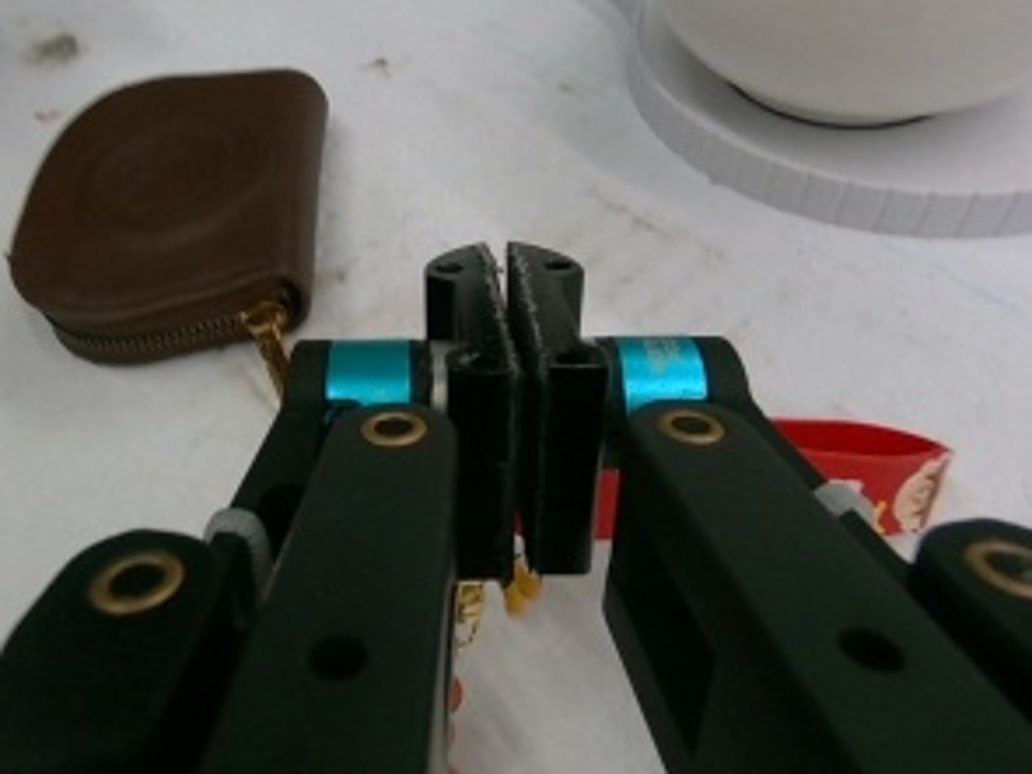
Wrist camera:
Measured across, the brown leather pouch at x=162, y=253 comes to eight centimetres.
The camera sees the brown leather pouch at x=162, y=253 at a depth of twenty centimetres.
